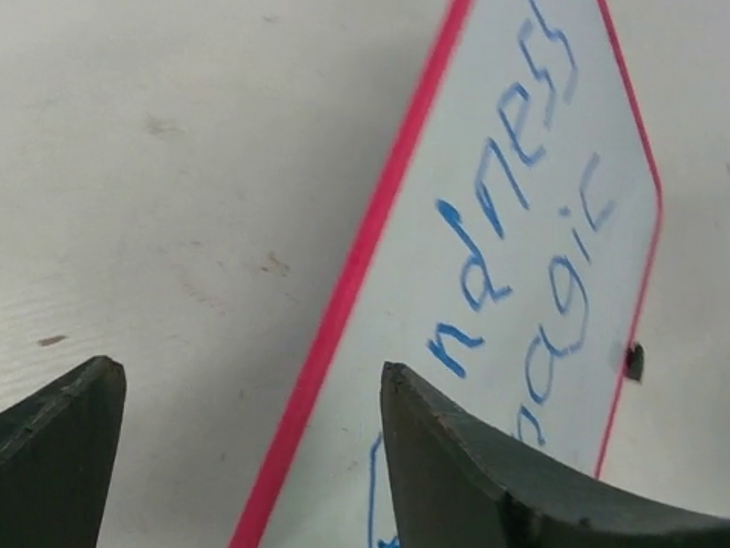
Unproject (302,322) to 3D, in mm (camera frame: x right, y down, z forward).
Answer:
(-36, 27, 370)

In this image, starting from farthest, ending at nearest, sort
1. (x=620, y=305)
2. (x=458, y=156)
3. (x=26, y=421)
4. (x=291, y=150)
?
(x=620, y=305) > (x=291, y=150) > (x=458, y=156) > (x=26, y=421)

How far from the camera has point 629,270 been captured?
427 millimetres

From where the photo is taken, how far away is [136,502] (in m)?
0.308

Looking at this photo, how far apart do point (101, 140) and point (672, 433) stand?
0.418 meters

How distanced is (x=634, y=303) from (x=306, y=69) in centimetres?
25.3

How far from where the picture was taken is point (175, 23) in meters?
0.373

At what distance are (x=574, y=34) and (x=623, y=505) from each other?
292 millimetres

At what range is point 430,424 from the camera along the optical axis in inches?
4.16

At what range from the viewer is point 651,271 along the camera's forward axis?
1.607ft

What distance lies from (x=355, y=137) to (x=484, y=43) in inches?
6.47

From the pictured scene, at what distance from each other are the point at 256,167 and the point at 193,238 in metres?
0.058

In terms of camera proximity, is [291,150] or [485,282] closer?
[485,282]

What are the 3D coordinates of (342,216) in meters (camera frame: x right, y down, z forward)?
(-0.015, -0.034, 0.396)

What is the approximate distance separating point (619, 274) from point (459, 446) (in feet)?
1.115

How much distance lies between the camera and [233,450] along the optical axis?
1.102 ft

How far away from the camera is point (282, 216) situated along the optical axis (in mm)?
378

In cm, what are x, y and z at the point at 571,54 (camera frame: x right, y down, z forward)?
(9.3, -10.1, 32.4)

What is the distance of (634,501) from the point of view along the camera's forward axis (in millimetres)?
79

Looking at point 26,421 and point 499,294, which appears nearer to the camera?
point 26,421

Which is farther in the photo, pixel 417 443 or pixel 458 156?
pixel 458 156

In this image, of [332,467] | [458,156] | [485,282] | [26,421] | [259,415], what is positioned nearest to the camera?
[26,421]

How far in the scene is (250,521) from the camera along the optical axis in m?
0.172
